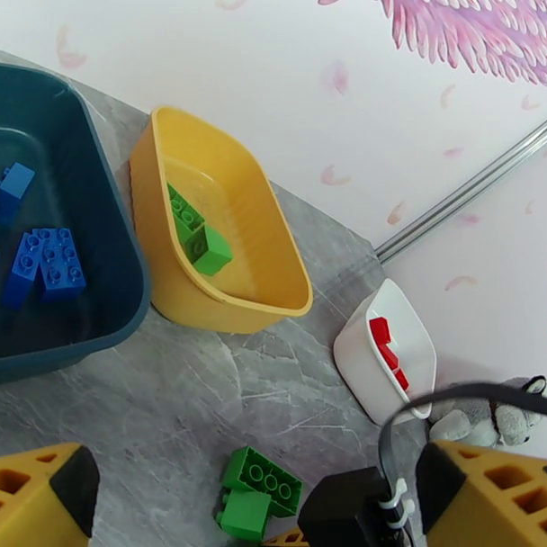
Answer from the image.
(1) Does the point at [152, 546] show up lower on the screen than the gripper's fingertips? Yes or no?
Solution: Yes.
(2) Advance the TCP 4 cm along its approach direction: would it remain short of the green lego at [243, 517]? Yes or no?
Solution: yes
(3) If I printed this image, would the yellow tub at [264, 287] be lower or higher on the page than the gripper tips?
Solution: The yellow tub at [264, 287] is higher in the image.
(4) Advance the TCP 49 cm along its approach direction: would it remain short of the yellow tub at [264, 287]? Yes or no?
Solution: no
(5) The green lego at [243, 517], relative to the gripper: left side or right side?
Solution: I'm going with left.
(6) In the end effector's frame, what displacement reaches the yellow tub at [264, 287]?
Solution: Move the gripper 0.4 cm right, 10.4 cm down and 29.4 cm forward.
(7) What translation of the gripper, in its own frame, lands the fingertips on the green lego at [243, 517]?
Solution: The TCP reaches the green lego at [243, 517] after a tool-frame translation of 1.3 cm left, 15.8 cm down and 6.3 cm forward.
